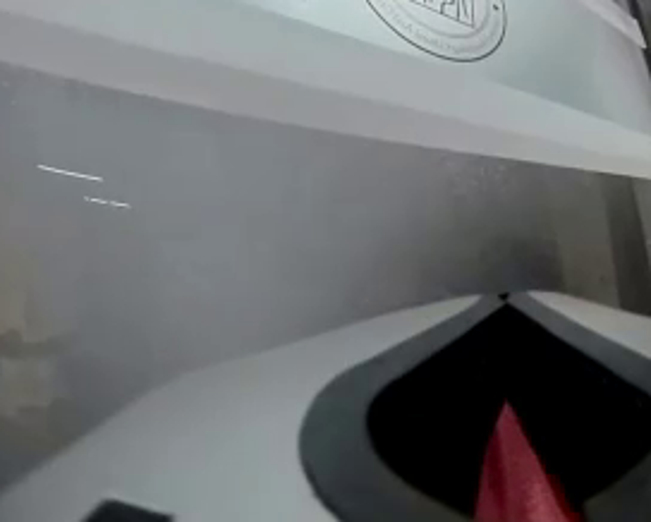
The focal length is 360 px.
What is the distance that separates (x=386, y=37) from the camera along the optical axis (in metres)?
0.17

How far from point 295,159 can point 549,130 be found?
0.554 feet

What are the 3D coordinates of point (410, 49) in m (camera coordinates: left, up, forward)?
(-0.039, 0.112, 0.169)

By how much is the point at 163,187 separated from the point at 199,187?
0.01m

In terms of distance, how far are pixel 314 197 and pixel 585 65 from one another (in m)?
0.27

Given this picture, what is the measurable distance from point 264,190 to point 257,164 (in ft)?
0.04

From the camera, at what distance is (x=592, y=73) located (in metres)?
0.22

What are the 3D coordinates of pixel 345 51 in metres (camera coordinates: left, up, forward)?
(-0.003, 0.096, 0.156)

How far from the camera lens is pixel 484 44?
7.35 inches

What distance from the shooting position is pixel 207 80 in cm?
14.0

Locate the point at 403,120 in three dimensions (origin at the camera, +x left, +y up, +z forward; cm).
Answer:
(-3.4, 6.5, 16.3)

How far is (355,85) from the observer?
0.16m

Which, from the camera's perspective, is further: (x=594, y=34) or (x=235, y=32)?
(x=594, y=34)

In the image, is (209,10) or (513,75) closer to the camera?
(209,10)

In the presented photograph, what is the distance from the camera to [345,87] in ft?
0.51

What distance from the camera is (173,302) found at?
138mm

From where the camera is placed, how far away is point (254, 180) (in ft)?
0.48

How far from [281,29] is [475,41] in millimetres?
124

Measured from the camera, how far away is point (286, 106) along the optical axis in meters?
0.15

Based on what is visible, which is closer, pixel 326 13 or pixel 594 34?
pixel 326 13

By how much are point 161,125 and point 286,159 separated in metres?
0.05
